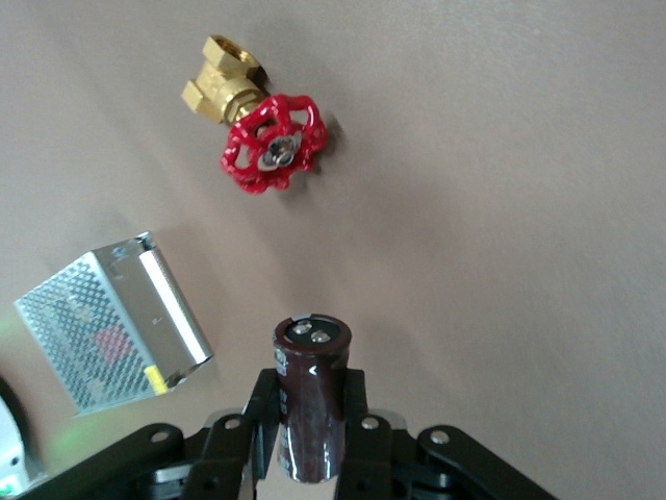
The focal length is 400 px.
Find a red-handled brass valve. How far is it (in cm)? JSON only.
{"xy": [269, 145], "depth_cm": 17.2}
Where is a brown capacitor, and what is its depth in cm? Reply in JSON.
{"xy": [310, 343], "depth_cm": 14.8}
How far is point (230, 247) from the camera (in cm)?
24.6
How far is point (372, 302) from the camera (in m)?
0.22
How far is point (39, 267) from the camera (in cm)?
33.3
